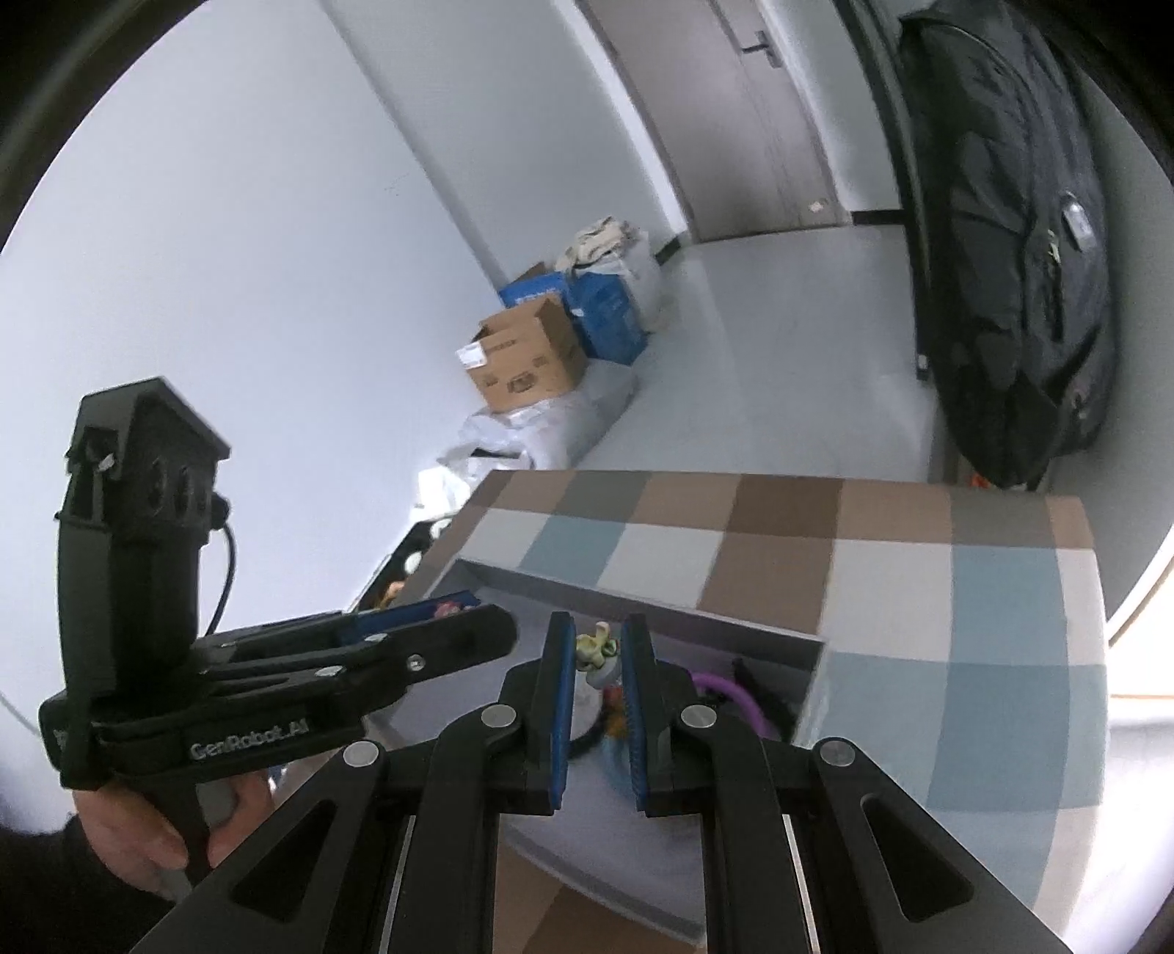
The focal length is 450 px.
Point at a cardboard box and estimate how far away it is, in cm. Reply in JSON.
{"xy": [523, 356], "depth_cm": 105.4}
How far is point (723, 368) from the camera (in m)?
1.153
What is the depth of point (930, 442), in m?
0.698
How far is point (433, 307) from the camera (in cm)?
106.9
